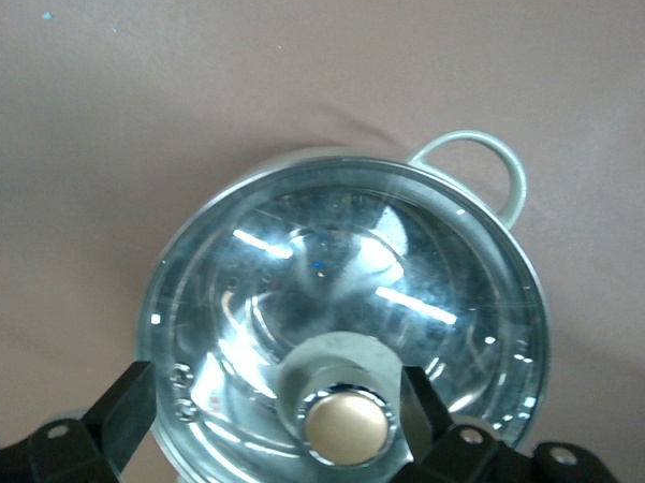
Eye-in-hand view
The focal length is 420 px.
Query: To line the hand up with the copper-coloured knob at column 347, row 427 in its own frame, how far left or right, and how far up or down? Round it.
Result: Right 3 cm, then down 3 cm
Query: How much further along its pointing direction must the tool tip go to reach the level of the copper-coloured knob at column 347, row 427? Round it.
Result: 2 cm
